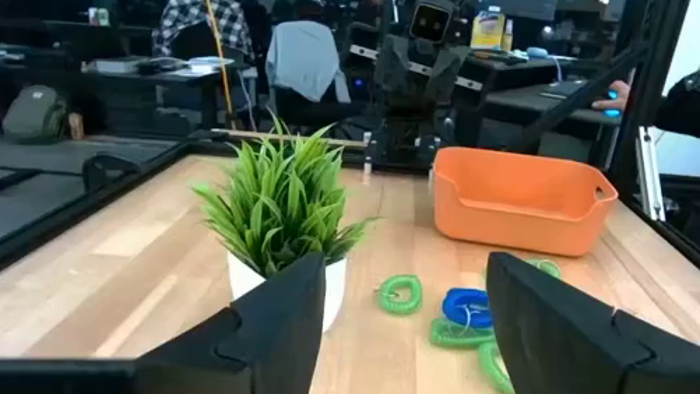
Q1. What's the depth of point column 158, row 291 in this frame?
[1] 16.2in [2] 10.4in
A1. 1

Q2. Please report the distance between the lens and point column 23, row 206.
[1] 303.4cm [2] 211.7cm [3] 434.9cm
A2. 2

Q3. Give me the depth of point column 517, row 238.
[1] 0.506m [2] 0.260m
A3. 1

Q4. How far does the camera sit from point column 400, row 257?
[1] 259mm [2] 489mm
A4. 2

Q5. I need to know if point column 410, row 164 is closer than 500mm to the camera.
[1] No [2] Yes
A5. 1

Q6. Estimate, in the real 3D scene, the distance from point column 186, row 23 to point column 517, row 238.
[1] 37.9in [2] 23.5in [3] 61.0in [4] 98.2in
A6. 3

